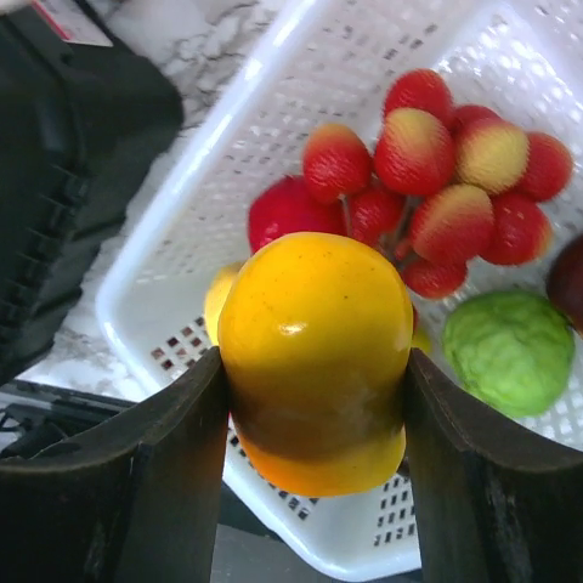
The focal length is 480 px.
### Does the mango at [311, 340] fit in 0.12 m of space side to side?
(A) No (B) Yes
(B) Yes

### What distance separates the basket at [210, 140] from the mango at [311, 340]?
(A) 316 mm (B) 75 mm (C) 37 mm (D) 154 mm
(D) 154 mm

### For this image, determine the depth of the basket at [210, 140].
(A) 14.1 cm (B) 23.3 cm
(B) 23.3 cm

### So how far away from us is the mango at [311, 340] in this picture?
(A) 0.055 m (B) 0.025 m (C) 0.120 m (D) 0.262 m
(C) 0.120 m

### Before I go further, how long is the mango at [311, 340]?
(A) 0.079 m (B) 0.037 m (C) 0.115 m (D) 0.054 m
(A) 0.079 m

